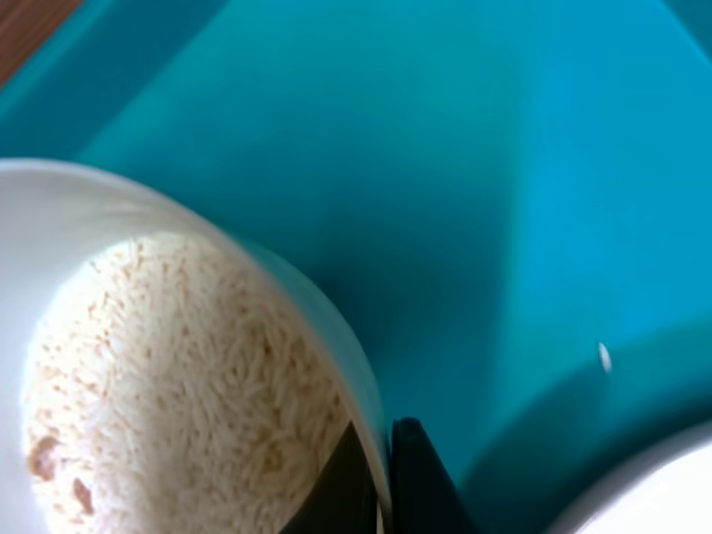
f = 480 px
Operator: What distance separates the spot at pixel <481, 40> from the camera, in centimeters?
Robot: The distance between the lens and the spot at pixel <481, 40> is 11.2 cm.
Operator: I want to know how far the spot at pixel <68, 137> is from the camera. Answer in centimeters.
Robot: From the viewpoint of this photo, the spot at pixel <68, 137> is 12.6 cm away.
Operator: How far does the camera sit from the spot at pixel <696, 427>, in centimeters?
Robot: The estimated depth of the spot at pixel <696, 427> from the camera is 11.4 cm.
